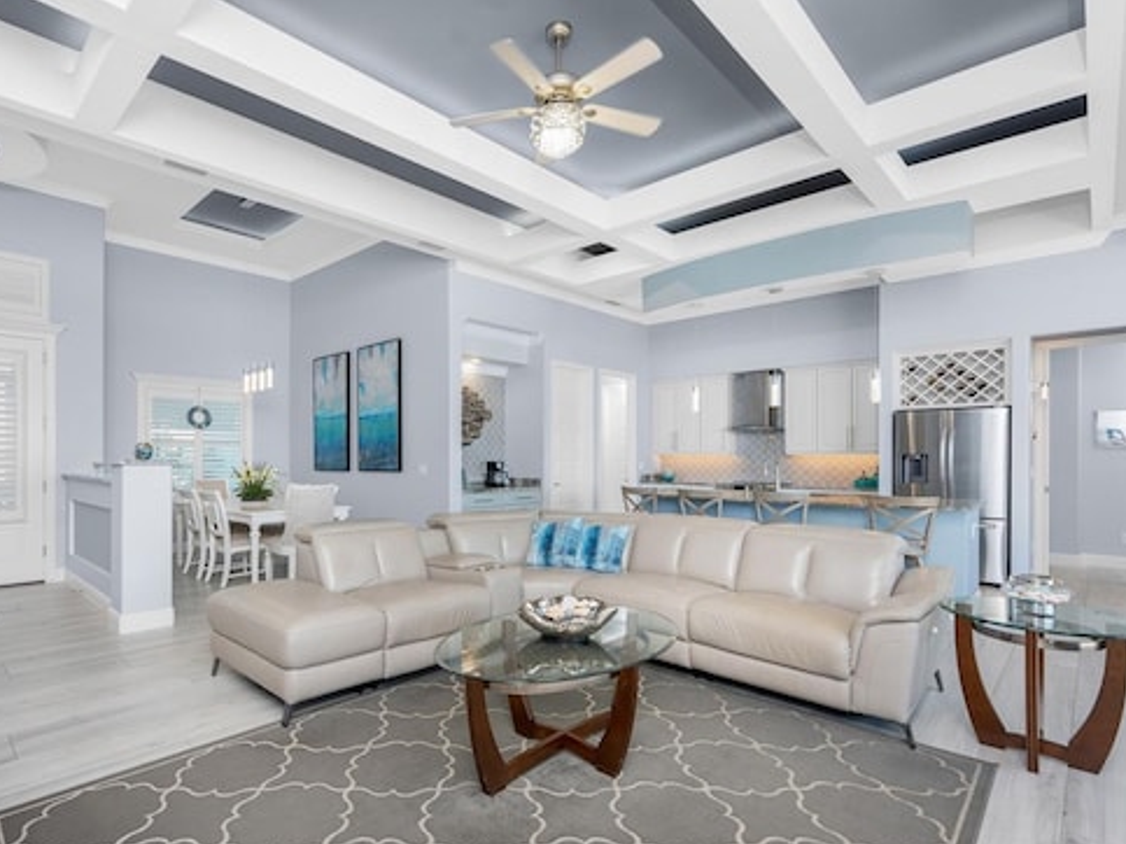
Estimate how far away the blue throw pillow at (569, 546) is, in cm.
452.1
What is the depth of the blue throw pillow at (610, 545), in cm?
438.7
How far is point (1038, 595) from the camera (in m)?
2.707
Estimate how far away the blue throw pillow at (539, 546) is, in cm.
461.3
